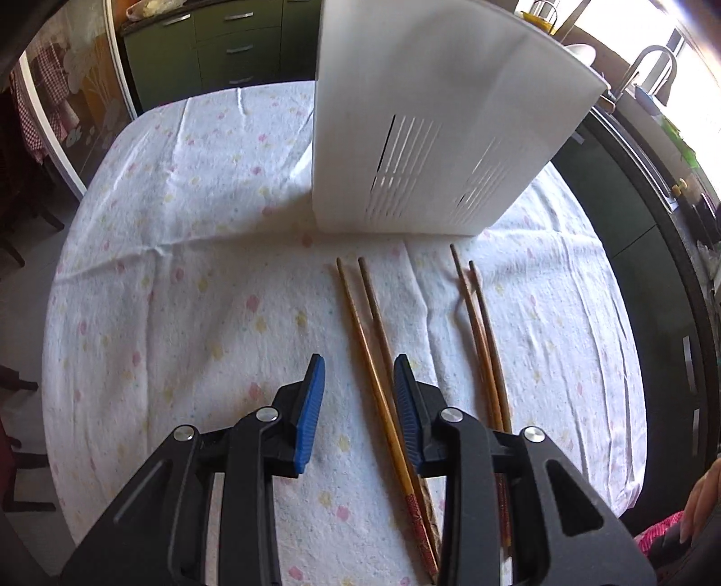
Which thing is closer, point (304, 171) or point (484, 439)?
point (484, 439)

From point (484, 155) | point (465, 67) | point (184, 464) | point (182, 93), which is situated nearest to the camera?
point (184, 464)

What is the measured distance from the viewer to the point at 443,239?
7.81 inches

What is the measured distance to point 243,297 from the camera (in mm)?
156

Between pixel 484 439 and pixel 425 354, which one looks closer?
pixel 484 439

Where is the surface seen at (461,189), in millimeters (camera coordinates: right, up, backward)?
(61, 63, -149)

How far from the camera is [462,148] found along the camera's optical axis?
0.387ft

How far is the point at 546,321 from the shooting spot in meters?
0.19

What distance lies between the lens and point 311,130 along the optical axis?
22.8 cm

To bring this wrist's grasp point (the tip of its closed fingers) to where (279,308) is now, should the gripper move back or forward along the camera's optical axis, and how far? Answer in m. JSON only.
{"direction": "forward", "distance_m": 0.027}

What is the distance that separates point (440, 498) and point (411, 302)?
0.13 meters

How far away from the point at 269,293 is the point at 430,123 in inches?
5.00

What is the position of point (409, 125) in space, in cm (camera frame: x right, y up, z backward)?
(2.3, 7.5, -10.5)

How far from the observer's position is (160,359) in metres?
0.13

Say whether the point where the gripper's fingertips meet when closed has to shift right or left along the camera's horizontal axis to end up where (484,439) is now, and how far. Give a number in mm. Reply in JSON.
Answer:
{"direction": "right", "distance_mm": 36}

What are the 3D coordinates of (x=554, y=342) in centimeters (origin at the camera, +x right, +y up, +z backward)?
(15.9, -3.8, -18.2)

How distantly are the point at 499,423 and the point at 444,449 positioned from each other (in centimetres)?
10.9

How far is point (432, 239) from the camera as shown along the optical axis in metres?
0.20

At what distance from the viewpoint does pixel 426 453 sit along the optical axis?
67 millimetres

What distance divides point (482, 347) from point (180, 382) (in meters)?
0.19

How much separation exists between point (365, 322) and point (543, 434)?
0.12 metres

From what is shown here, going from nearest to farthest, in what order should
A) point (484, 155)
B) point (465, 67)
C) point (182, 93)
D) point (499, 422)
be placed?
1. point (465, 67)
2. point (484, 155)
3. point (499, 422)
4. point (182, 93)

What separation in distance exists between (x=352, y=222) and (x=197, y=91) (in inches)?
69.01

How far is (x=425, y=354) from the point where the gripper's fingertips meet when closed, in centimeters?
5.1

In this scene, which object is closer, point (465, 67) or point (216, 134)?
point (465, 67)

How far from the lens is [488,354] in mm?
165

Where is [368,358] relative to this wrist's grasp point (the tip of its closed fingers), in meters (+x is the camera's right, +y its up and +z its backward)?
(0.006, 0.000, -0.020)
